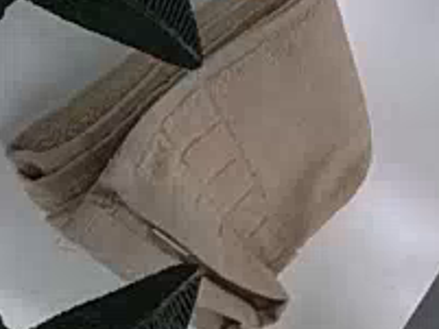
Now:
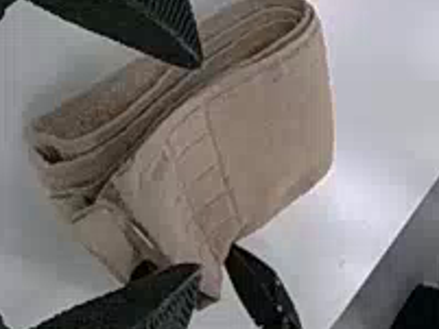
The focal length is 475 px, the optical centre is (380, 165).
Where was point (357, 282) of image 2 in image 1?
[409, 307]
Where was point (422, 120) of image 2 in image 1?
out of view
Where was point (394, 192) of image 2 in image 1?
out of view
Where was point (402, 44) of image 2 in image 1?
out of view
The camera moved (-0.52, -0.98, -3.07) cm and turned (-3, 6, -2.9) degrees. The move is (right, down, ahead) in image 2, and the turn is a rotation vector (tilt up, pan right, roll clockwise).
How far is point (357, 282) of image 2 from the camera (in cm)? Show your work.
In image 1: (409, 307)
Lens distortion: small
With the camera's turn undone = (409, 307) rotated by (3, -6, 2.9) degrees = (353, 280)
Shift in x = 353 − 357 = -4 px, too small to triangulate
Depth ≈ 79.4 cm
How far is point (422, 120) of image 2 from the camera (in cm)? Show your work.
In image 1: out of view, so can't triangulate
Depth ≈ 71.8 cm
